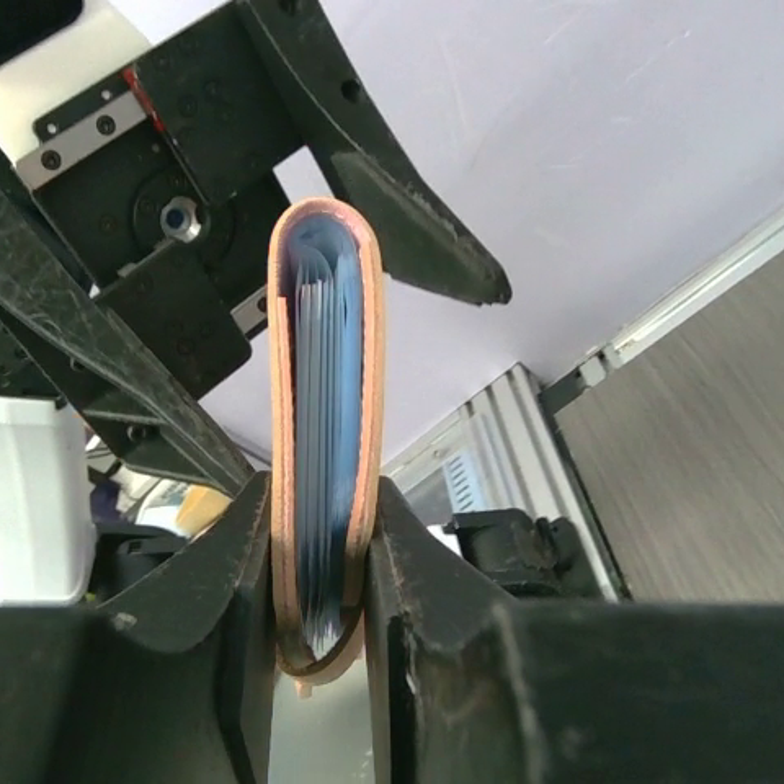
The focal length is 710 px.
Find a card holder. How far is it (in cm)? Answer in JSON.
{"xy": [325, 311], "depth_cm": 12.6}
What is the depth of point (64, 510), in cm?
39.5
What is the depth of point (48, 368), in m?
0.211
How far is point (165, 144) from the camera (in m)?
0.230
